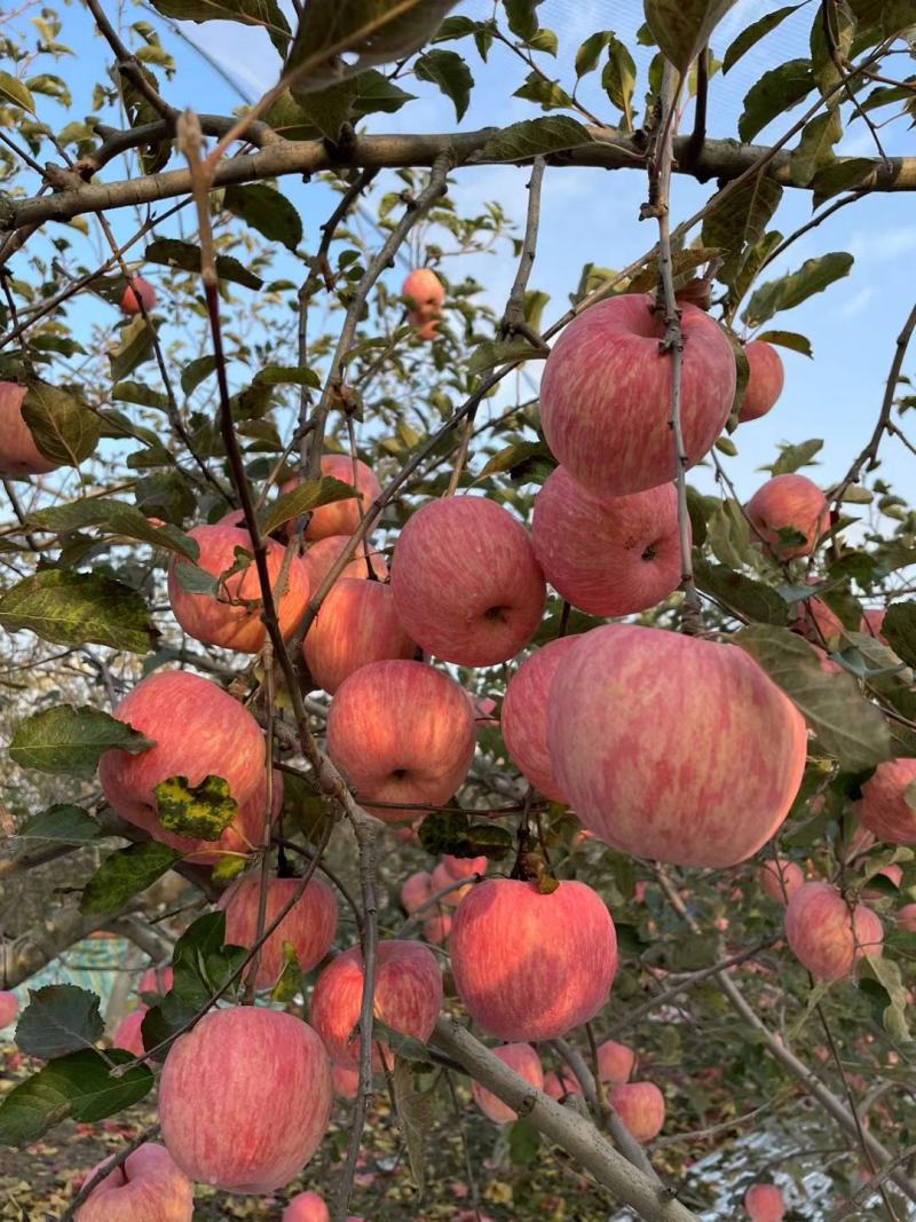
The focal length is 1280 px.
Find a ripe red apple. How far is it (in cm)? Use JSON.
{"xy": [674, 744], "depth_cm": 44.8}
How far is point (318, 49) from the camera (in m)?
0.360
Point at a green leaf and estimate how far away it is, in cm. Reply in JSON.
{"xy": [821, 698], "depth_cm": 41.8}
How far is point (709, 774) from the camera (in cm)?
45.2
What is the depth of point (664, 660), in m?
0.453
